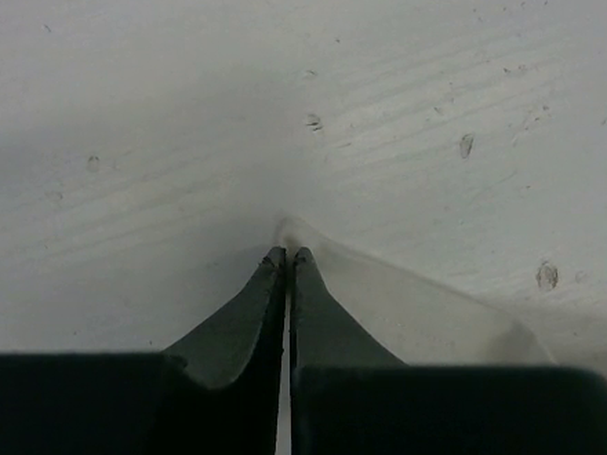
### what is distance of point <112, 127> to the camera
14.6 cm

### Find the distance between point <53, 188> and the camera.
14.8 cm

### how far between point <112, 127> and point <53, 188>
2.3 cm

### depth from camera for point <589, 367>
16.1 cm

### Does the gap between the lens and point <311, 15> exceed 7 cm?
yes

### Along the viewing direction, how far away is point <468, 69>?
14.9 cm

